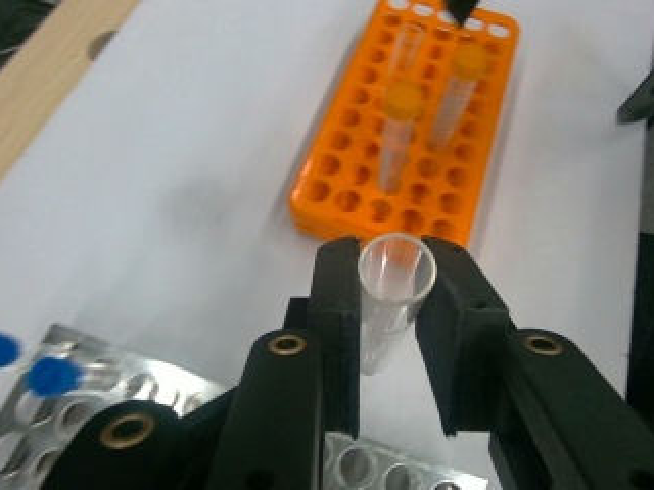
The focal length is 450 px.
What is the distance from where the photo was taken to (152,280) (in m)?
0.34

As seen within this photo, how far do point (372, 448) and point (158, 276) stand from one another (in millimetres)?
203

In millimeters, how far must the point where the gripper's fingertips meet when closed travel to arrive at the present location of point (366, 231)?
185

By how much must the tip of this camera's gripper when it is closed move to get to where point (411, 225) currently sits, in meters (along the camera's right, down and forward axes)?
(0.044, -0.021, 0.192)

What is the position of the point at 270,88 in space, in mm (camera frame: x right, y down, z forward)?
(-51, -142, 405)

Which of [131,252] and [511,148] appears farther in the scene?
[511,148]

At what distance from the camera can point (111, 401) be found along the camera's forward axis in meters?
0.23

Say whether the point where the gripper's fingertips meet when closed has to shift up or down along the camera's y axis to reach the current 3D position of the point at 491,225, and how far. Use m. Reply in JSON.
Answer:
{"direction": "up", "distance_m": 0.023}

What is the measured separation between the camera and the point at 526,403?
0.06m

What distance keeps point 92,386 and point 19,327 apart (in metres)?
0.13

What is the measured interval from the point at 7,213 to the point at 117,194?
3.33 inches

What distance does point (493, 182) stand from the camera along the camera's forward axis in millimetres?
365

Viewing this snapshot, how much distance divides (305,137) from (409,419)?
240 mm

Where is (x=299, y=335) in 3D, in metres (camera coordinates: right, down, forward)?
(-0.004, 0.015, 0.074)

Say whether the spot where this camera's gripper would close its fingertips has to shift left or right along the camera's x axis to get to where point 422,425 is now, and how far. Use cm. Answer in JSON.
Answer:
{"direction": "right", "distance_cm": 4.8}

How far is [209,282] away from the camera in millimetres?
334

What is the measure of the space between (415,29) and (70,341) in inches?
13.50

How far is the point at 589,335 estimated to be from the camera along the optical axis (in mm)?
314

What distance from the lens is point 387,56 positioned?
1.174 feet

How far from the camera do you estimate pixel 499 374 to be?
7.4 centimetres

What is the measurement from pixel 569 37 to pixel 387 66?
0.21 meters

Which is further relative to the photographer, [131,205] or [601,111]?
[601,111]

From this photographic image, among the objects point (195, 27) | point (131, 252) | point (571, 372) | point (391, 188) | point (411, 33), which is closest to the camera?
point (571, 372)

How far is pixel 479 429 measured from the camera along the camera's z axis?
81mm

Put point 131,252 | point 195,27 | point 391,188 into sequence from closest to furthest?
1. point 391,188
2. point 131,252
3. point 195,27

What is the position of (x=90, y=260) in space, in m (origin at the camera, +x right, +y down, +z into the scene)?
(-0.178, 0.012, 0.342)
